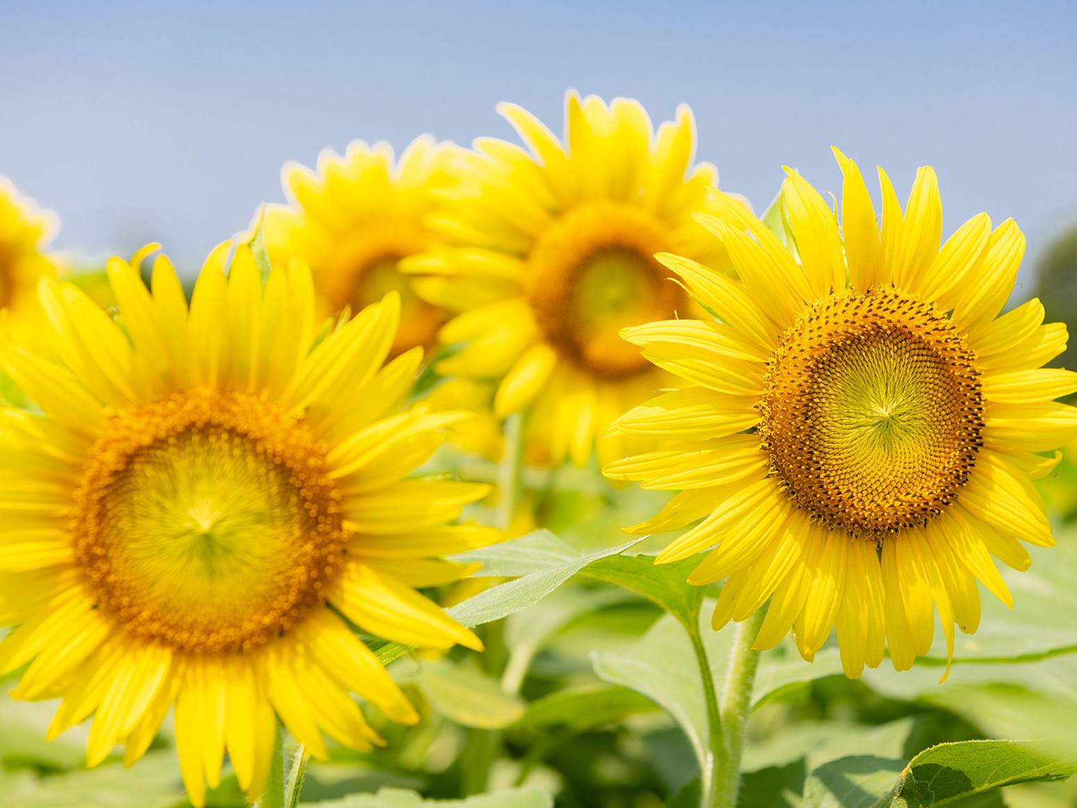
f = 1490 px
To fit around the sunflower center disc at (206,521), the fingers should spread 7 centimetres.
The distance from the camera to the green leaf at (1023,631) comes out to 53 centimetres.
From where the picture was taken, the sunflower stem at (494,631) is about 68 centimetres away.
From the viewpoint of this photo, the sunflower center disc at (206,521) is 40 centimetres away.
